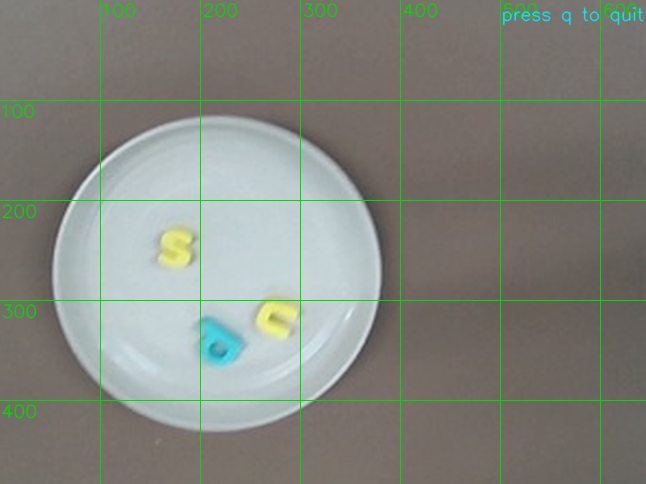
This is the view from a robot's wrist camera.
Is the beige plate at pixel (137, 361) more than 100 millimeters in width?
yes
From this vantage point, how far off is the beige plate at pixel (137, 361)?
About 535 millimeters from the camera.
